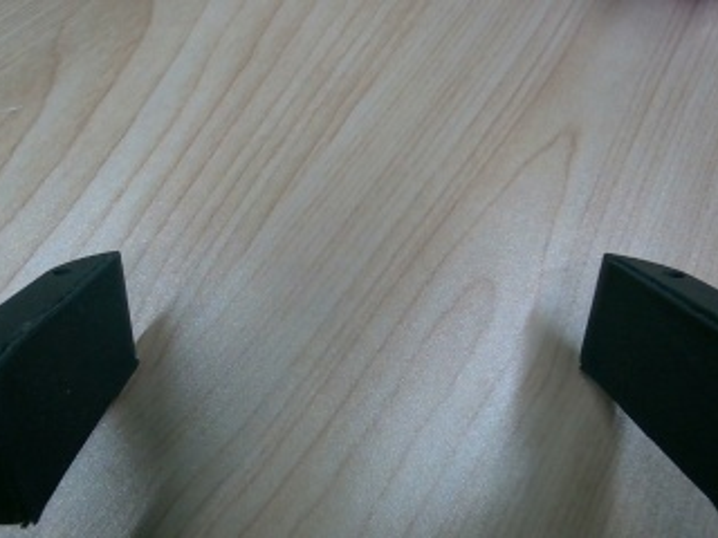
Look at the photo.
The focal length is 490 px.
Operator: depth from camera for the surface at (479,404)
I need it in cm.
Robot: 9.6 centimetres
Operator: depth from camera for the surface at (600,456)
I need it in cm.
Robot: 9.4 centimetres
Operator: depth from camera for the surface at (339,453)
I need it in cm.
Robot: 9.0 centimetres
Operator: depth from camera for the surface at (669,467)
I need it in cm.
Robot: 9.4 centimetres
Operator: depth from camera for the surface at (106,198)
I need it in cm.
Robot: 10.8 centimetres
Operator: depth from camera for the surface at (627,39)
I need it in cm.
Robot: 14.2 centimetres
